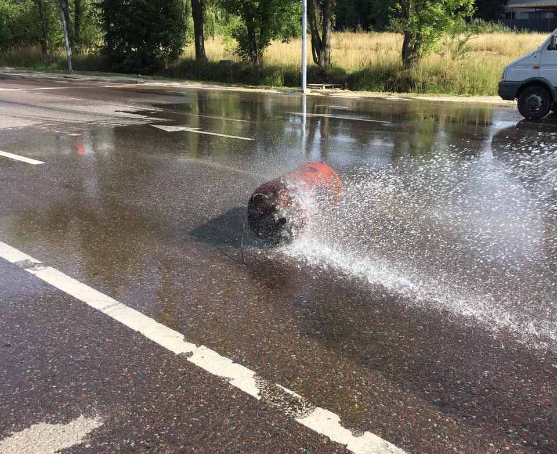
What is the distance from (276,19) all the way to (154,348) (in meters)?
22.2

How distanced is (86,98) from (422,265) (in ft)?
47.4

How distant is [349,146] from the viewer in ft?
29.2

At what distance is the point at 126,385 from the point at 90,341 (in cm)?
50

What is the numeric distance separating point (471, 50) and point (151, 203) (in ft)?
63.9

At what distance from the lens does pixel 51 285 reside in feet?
12.1

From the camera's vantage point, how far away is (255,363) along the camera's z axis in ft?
9.30

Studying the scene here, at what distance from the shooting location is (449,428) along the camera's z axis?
2.38 meters

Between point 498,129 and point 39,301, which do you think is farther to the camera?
point 498,129

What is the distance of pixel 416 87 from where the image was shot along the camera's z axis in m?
19.6

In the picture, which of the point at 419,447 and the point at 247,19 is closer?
the point at 419,447

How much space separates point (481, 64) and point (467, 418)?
19450 mm

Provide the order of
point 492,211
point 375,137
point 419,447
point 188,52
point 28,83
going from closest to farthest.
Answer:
1. point 419,447
2. point 492,211
3. point 375,137
4. point 28,83
5. point 188,52

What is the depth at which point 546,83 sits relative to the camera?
12211 mm

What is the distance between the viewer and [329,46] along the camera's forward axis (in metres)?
21.9

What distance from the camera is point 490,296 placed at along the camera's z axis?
3643mm

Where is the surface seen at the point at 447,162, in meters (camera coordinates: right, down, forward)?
(2.49, -0.95, 7.80)

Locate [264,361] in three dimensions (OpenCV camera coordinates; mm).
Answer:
(-73, 726, 2850)

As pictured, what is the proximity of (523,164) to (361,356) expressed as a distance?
595 centimetres

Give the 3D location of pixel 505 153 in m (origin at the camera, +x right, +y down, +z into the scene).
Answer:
(3.65, -1.18, 8.51)

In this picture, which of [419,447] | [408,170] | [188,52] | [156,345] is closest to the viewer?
[419,447]

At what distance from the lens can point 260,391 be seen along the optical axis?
102 inches
